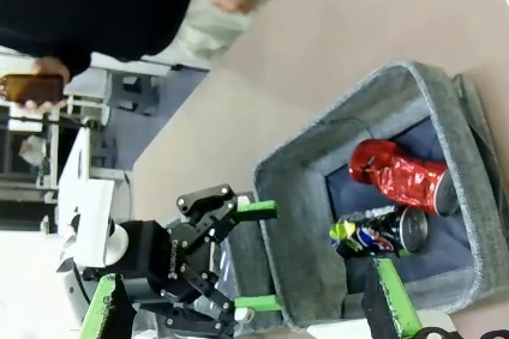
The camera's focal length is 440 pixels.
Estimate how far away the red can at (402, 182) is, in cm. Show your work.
Real size ≈ 5.1 cm
Edge pixels: (394, 203), (414, 156)
Size in pixels = √((414 − 394)² + (203 − 156)²) = 51 px
Depth = focal length × real size ÷ size in pixels = 440 × 5.1 ÷ 51 = 44.0 cm
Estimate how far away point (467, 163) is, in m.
0.320
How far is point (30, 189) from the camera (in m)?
5.072
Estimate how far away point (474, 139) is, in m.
0.356
